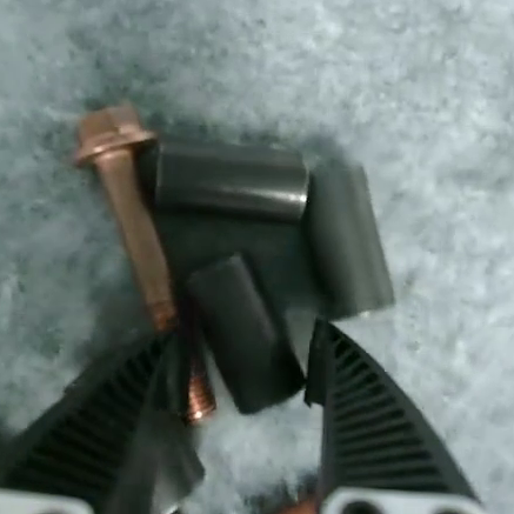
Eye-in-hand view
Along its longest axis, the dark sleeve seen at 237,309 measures 0.03 m.
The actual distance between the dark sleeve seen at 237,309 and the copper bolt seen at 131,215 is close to 0.03 m.
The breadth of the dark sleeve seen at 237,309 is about 0.02 m.
